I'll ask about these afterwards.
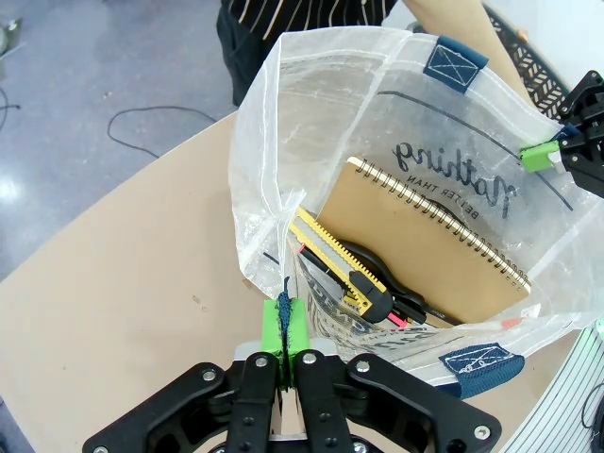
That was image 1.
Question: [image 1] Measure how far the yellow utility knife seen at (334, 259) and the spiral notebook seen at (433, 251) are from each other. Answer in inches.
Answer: 3.6 in

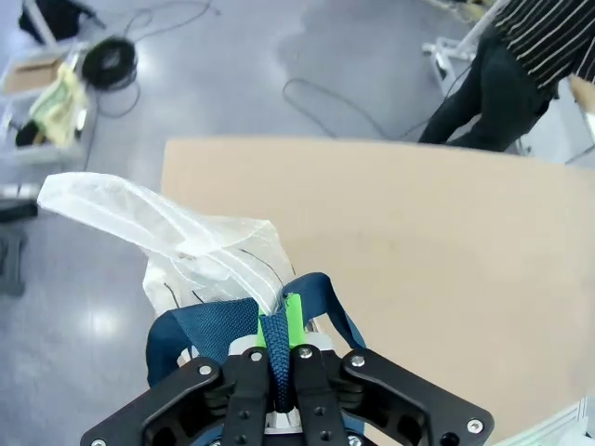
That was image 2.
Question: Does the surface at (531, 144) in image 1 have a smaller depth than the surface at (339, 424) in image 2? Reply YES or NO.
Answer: NO

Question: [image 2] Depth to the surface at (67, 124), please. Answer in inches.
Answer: 52.3 in

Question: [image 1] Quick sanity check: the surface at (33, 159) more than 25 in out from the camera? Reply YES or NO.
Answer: YES

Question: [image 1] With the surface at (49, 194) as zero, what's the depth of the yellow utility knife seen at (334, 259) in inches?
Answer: -38.6 in

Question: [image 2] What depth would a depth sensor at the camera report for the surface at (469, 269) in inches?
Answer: 21.5 in

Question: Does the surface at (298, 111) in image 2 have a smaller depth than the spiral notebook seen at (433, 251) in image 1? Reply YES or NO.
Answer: NO

